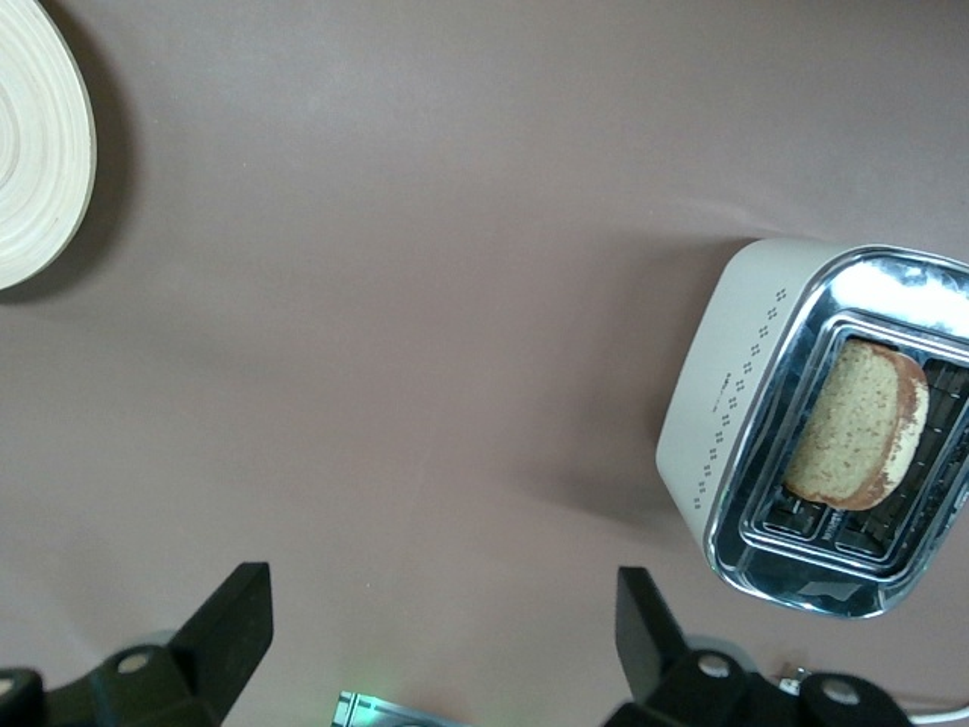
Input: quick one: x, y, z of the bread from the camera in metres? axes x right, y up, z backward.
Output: (0.226, -0.045, -0.355)
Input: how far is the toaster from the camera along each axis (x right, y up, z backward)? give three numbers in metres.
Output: (0.194, 0.043, -0.372)
